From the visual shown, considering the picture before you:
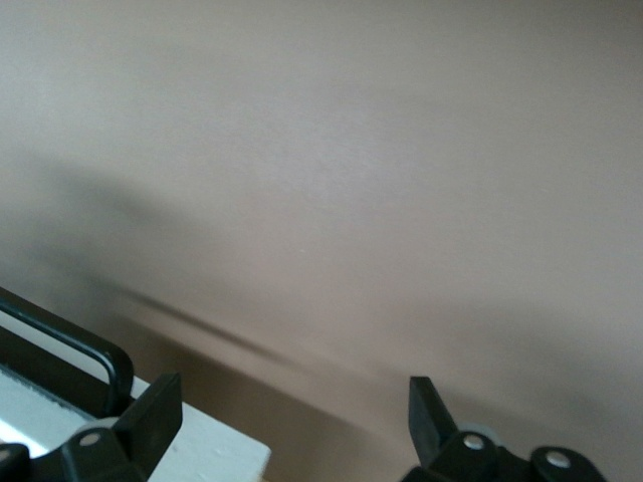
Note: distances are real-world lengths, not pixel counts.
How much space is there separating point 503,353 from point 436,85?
215mm

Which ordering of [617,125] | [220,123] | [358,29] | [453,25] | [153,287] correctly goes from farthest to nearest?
[153,287], [220,123], [358,29], [453,25], [617,125]

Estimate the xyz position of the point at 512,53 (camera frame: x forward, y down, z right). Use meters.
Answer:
(0.289, -0.142, 0.142)

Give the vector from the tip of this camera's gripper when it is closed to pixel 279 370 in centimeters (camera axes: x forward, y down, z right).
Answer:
(18.5, 5.5, -2.9)

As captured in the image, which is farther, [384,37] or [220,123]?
[220,123]

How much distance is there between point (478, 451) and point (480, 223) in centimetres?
22.6

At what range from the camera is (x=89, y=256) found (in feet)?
1.342

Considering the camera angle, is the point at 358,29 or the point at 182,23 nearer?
the point at 358,29

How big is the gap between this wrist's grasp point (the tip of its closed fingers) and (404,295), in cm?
17.1

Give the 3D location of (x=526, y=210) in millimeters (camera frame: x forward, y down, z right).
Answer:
(289, -24, 152)

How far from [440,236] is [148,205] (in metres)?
0.280

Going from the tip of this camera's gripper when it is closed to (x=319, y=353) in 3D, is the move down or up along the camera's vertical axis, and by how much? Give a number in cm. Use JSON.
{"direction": "down", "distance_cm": 3.7}

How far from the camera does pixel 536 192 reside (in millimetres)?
287

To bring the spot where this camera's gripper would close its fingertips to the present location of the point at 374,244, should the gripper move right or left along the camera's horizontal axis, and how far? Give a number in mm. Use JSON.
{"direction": "right", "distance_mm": 52}

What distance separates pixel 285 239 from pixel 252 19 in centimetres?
20.2

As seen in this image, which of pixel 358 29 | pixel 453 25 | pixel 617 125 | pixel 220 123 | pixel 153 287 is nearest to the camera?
pixel 617 125

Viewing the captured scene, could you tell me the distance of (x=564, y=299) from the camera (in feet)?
0.930

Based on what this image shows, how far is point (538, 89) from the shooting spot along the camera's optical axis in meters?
0.285

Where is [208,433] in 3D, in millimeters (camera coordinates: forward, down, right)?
(227, 112, -68)

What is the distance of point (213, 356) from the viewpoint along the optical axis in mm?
368

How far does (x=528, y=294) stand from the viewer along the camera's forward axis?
290mm

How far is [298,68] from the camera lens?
33.8 centimetres

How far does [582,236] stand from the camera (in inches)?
10.99

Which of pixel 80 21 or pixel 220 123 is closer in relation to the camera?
pixel 220 123

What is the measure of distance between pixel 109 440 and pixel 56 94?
443 millimetres

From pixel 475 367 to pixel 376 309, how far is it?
0.290 feet

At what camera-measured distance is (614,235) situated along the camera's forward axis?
27.3 cm
